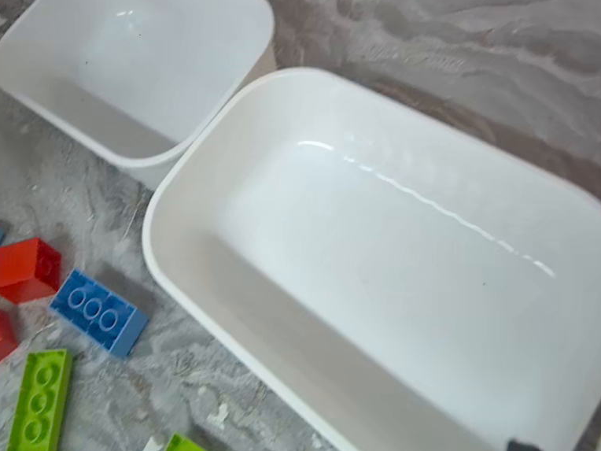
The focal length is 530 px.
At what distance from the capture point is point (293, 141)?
0.388 m

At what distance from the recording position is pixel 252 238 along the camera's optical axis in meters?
0.377

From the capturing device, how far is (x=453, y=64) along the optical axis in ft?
1.335

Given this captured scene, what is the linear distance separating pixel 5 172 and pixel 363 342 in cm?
35.8

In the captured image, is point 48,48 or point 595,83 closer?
point 595,83

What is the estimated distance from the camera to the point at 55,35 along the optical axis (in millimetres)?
476

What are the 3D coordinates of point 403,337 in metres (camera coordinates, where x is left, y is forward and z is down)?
(-0.059, 0.328, 0.060)

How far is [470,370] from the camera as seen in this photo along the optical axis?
0.313 meters

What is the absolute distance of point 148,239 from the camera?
319mm

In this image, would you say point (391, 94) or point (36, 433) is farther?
point (391, 94)

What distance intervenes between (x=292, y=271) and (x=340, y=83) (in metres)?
0.121

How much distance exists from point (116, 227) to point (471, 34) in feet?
1.033

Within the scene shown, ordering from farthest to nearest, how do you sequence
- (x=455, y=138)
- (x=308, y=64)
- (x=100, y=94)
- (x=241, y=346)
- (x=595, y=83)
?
(x=100, y=94) > (x=308, y=64) > (x=595, y=83) > (x=455, y=138) > (x=241, y=346)

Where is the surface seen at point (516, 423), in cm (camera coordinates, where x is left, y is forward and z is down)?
(-11.1, 29.7, 9.5)

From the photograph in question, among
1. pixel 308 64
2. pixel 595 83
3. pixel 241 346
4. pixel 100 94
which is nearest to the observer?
pixel 241 346

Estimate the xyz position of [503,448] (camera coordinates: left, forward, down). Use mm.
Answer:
(-103, 293, 105)

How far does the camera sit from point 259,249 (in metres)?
0.372

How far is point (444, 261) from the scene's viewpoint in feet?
1.117

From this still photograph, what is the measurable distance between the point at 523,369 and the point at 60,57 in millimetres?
457

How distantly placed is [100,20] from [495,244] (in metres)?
0.410

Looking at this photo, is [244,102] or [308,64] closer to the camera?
[244,102]

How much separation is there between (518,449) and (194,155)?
0.274 meters

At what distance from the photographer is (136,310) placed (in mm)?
352
